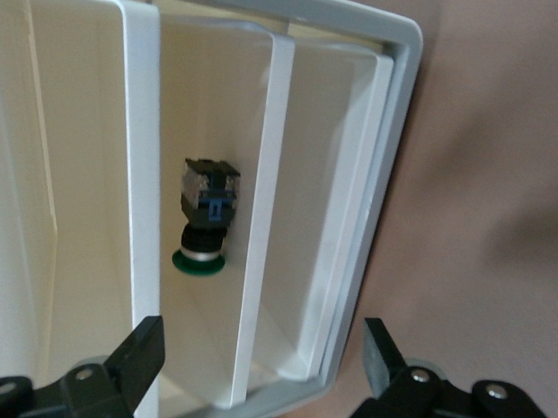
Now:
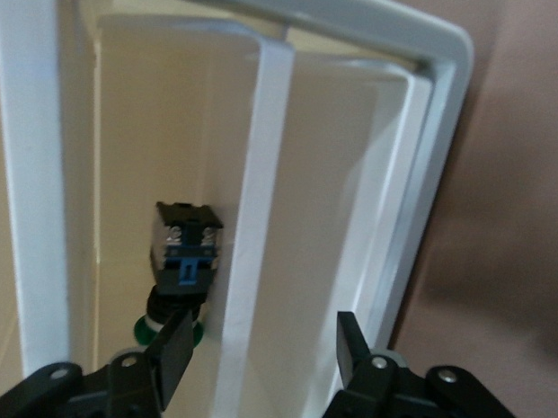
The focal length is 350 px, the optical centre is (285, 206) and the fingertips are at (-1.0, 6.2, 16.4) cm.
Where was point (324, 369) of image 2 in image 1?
[316, 296]
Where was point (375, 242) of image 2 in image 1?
[354, 184]
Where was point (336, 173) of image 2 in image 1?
[324, 131]
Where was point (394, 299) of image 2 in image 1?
[368, 231]
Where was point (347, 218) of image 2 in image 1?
[333, 167]
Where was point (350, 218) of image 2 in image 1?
[336, 167]
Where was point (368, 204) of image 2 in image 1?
[349, 154]
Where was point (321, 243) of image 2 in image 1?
[313, 188]
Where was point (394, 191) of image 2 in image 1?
[368, 142]
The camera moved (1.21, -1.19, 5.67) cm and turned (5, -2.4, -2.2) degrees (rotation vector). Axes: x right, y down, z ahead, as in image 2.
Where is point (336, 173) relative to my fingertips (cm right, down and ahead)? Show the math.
Match in image 1: (324, 131)
Lens distortion: small
Corrected for the turn = (324, 131) rotated by (-5, 2.4, 2.2) degrees = (340, 164)
Shift in y = 164 - 173 = -9 px, too small to triangulate
Depth by eye ≈ 19.2 cm
Right of the camera = (x - centre x) × depth / focal length = (336 - 285) × 19.2 / 350 = 2.8 cm
Down from the camera = (y - centre y) × depth / focal length = (173 - 206) × 19.2 / 350 = -1.8 cm
Offset = (right, down, depth) - fingertips = (2.8, -1.8, 19.2) - (-1.0, 6.2, 16.4) = (3.8, -8.0, 2.8) cm
Between the fingers? no
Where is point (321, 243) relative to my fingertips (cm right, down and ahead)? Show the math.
Match in image 1: (313, 188)
Lens distortion: small
Corrected for the turn = (313, 188) rotated by (-5, 2.4, 2.2) degrees = (328, 220)
Shift in y = 220 - 243 = -23 px
Pixels from centre = 220 - 206 = 14 px
Depth = (focal length × move down - pixels from centre × move ahead) / shift = (350 × (-1.19) - 14 × 5.67) / (-23) = (-416.5 - 79.38) / (-23) = -495.88 / (-23) = 21.6 cm
Right of the camera = (x - centre x) × depth / focal length = (321 - 285) × 21.6 / 350 = 2.2 cm
Down from the camera = (y - centre y) × depth / focal length = (243 - 206) × 21.6 / 350 = 2.3 cm
Offset = (right, down, depth) - fingertips = (2.2, 2.3, 21.6) - (-1.0, 6.2, 16.4) = (3.2, -3.9, 5.2) cm
Between the fingers? no
